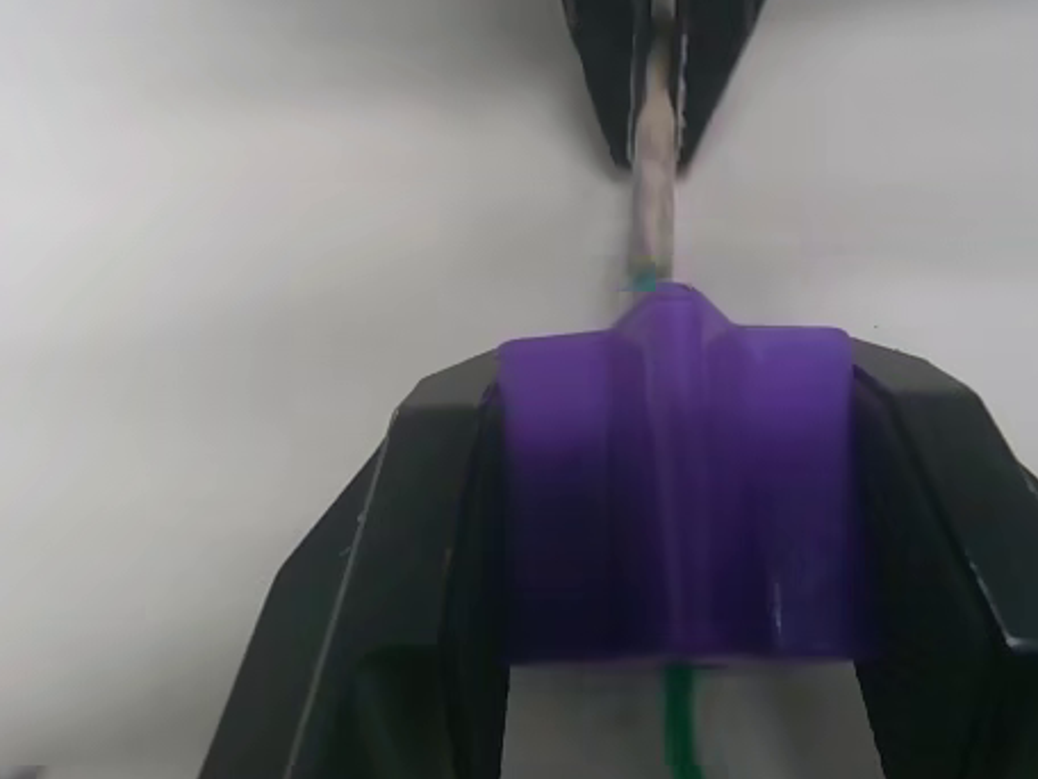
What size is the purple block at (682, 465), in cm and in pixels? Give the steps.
Physical span ≈ 3.2 cm
Endpoints: (676, 285), (690, 658)
Span in pixels = √((690 - 676)² + (658 - 285)²) = 373 px
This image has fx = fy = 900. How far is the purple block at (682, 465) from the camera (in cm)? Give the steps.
Depth = focal length × physical span / span in pixels = 900 × 3.2 / 373 = 7.7 cm
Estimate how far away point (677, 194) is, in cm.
11.3
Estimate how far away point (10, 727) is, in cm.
9.0
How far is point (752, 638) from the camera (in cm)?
6.9
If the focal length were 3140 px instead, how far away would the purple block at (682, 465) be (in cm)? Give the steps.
Depth = focal length × physical span / span in pixels = 3140 × 3.2 / 373 = 26.9 cm
